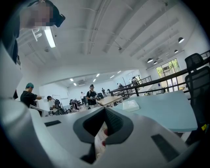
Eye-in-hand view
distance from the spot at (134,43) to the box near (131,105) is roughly 444 centimetres
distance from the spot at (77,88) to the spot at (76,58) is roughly 428 centimetres
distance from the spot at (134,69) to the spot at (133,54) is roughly 154 centimetres
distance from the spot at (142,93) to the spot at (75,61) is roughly 586 centimetres
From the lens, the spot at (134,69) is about 446 centimetres away.
